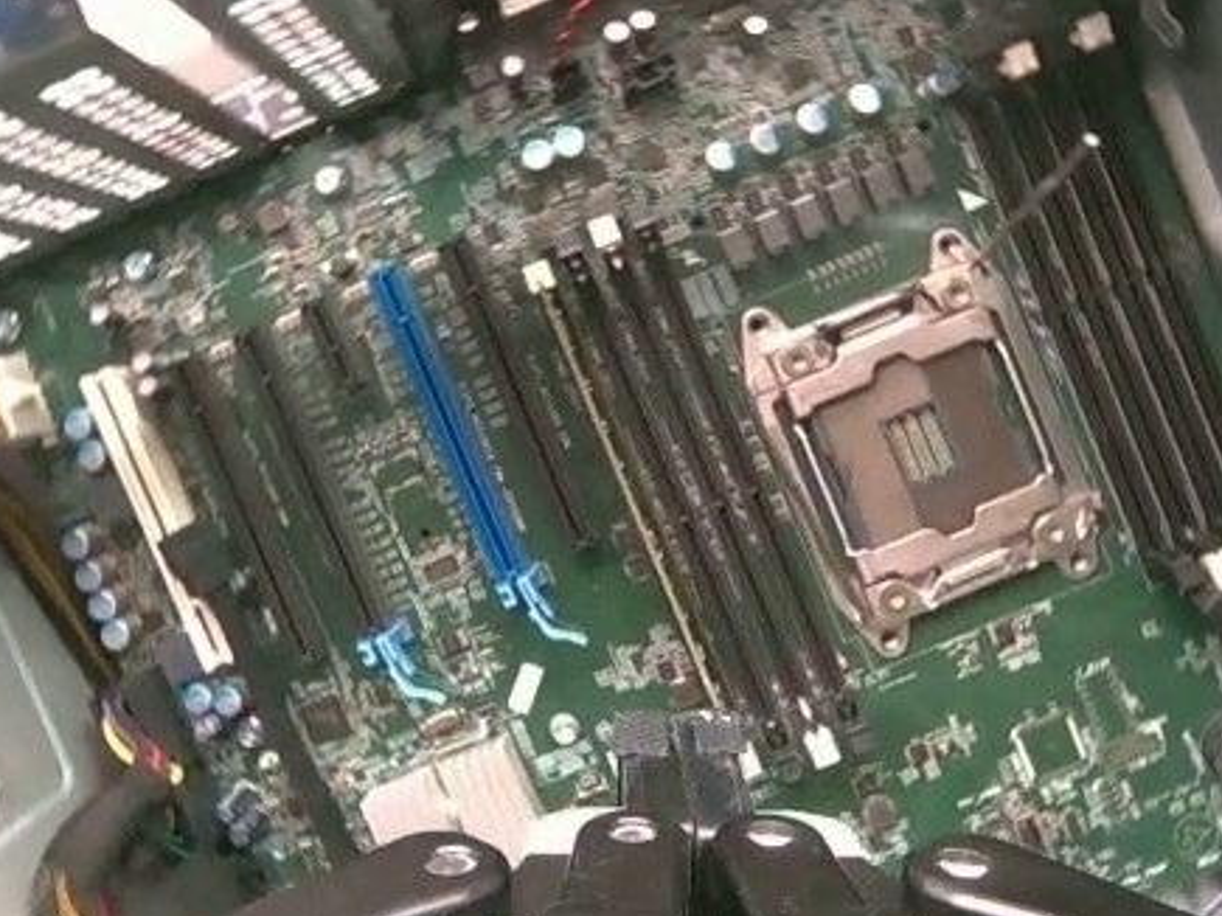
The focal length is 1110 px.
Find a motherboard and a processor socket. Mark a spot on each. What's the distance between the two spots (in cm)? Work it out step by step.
Motherboard: at (748, 352), depth ≈ 30.8 cm
Processor socket: at (911, 420), depth ≈ 30.7 cm
Gap across the image ≈ 4.9 cm
Depth gap = 30.8 - 30.7 = 0.1 cm
Straight-line distance = √(gap across the image² + depth gap²) = √(4.9² + 0.1²) = 4.9 cm
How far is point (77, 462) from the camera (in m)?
0.31
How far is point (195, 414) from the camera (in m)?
0.30
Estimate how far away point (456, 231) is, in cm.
30.9
